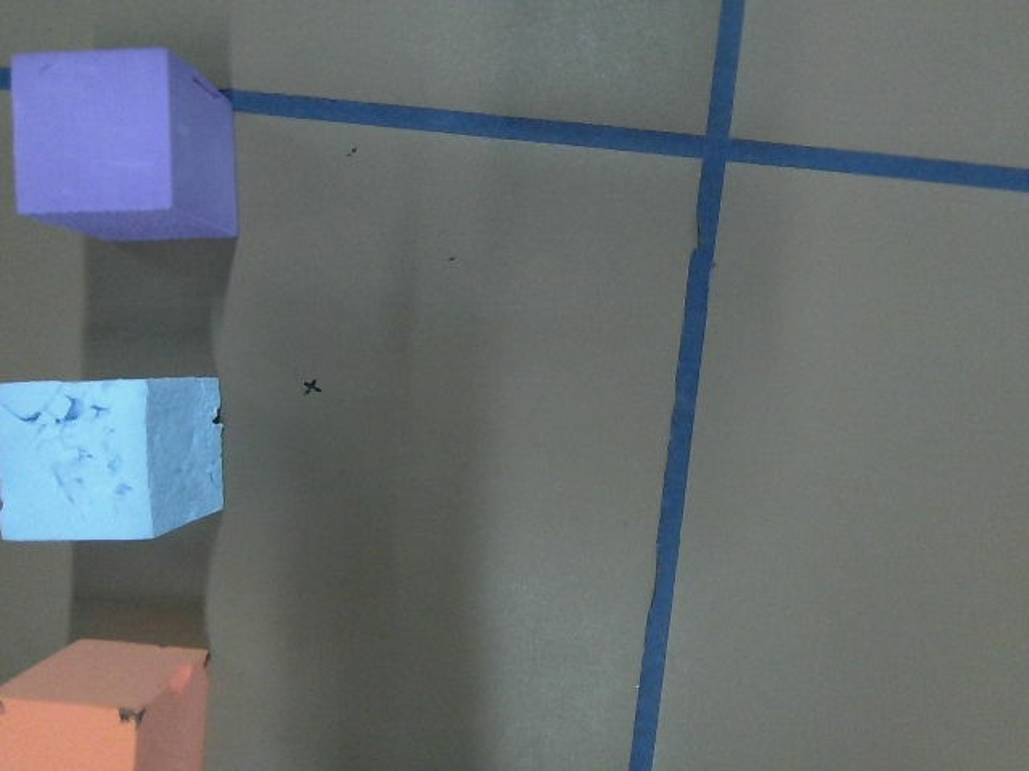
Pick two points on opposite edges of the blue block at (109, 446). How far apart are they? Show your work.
Physical size: about 5.9 cm
Edge pixels: (108, 381), (112, 538)
Apparent size = sqrt((112 - 108)^2 + (538 - 381)^2) = 157 px
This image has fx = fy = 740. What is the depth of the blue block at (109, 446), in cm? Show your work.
Distance = focal length * physical size / apparent size = 740 * 5.9 / 157 = 27.8 cm
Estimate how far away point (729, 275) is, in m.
0.327
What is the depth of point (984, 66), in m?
0.322
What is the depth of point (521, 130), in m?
0.327
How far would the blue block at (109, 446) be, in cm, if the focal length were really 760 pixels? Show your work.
Distance = focal length * physical size / apparent size = 760 * 5.9 / 157 = 28.6 cm
